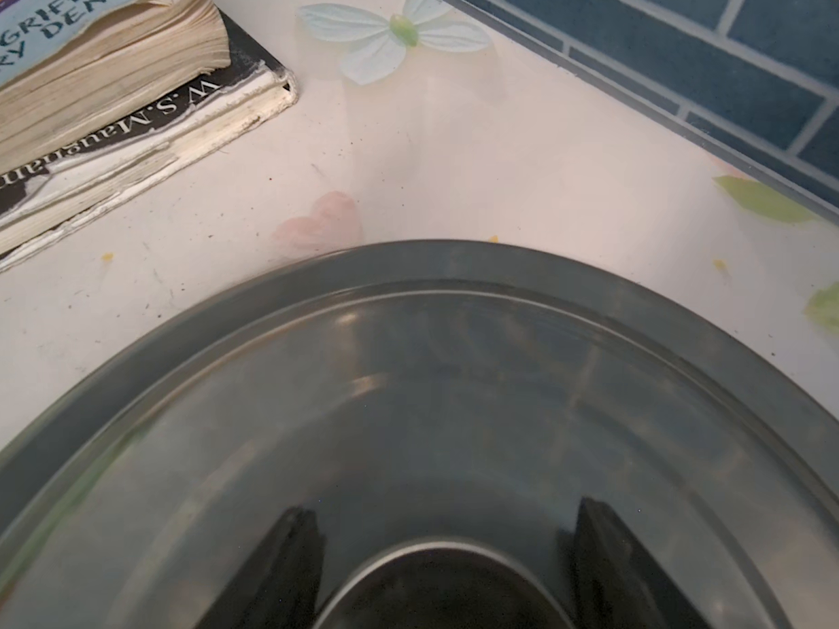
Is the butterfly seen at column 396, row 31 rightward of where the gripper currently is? no
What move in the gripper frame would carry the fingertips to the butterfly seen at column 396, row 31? left: 0.025 m / up: 0.081 m / forward: 0.225 m
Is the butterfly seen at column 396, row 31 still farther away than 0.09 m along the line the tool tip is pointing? yes
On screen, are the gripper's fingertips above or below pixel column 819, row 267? below
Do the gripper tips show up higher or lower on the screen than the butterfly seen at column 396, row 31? lower
